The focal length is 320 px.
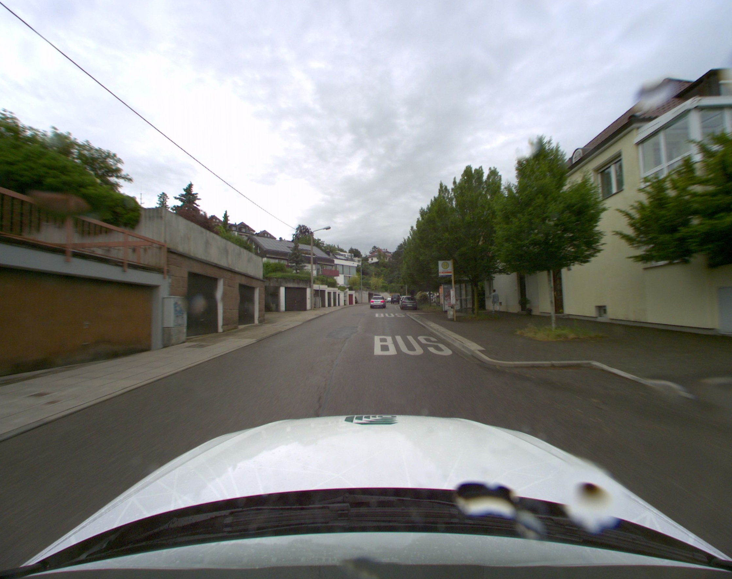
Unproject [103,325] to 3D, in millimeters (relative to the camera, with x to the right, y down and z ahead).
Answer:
(-6688, 915, 8035)

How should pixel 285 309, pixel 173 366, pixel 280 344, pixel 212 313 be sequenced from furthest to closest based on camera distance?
pixel 285 309
pixel 212 313
pixel 280 344
pixel 173 366

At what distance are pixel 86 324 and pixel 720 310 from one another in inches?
640

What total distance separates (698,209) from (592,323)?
6047mm

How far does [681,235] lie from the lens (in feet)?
25.1

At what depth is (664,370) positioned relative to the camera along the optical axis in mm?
6008

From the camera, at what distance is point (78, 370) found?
21.0ft

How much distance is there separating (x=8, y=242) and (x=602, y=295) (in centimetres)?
1767

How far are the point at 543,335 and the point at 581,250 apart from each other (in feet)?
9.35

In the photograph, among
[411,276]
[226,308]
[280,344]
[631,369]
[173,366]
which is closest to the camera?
[631,369]

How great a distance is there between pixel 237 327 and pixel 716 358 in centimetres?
1590

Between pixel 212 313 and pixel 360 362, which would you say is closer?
pixel 360 362

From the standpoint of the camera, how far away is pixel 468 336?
1050 centimetres

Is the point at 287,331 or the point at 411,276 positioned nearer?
the point at 287,331

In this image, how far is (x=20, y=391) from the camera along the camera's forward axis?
505 centimetres

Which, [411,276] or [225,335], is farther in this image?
[411,276]

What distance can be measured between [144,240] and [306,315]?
13.3 meters

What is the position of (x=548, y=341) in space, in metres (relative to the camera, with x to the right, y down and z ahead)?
(5.44, 1.53, 9.43)

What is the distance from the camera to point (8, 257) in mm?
5808

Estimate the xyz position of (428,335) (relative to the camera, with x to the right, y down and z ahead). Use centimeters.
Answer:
(239, 175, 1213)

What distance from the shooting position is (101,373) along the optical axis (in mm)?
6278

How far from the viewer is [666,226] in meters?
8.12

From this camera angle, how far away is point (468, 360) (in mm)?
7460
